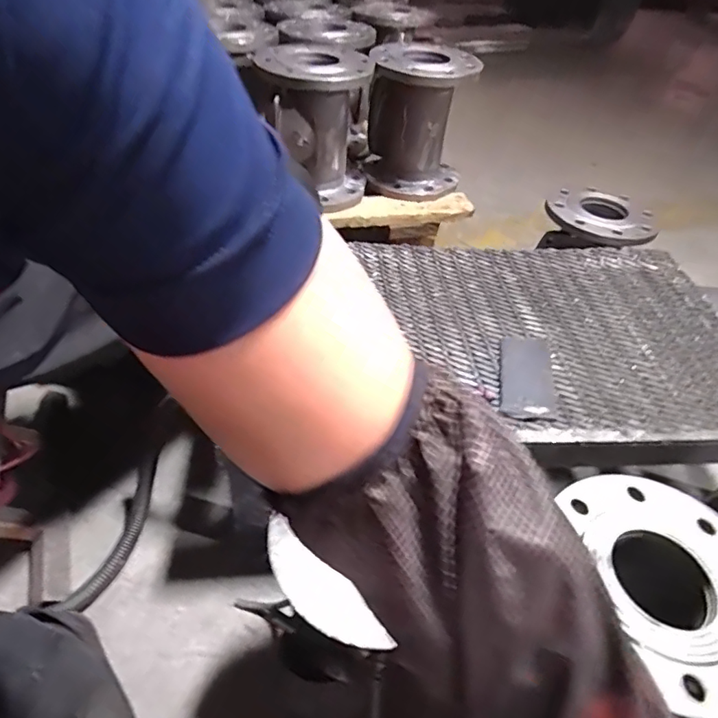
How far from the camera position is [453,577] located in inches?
8.00

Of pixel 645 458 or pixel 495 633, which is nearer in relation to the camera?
pixel 495 633

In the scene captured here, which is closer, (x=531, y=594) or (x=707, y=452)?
(x=531, y=594)

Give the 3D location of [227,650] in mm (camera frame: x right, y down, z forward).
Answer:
(-143, 318, 567)

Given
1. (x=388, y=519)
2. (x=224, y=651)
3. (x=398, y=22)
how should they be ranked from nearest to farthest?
1. (x=388, y=519)
2. (x=224, y=651)
3. (x=398, y=22)

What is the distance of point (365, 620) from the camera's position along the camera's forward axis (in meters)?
0.37

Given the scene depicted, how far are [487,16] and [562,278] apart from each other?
1.87 m

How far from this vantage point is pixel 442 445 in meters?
0.20

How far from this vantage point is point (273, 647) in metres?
0.57

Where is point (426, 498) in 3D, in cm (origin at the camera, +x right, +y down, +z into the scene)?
(2.5, 5.2, 19.5)

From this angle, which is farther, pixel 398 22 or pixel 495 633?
pixel 398 22

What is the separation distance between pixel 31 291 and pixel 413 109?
721 millimetres

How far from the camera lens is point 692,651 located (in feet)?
1.26

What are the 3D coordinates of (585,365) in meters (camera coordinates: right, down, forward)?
(0.284, 0.008, 0.653)

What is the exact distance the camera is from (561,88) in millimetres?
1823

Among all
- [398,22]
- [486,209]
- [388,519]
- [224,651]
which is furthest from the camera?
[486,209]

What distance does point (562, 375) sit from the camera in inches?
25.17

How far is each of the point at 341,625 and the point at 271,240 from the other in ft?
1.00

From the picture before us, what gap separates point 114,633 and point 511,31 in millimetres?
2208

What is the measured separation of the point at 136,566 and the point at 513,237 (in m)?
1.05

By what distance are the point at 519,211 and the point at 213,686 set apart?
4.044 ft

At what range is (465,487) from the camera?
19.7 centimetres

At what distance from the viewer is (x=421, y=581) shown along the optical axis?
20.1 centimetres
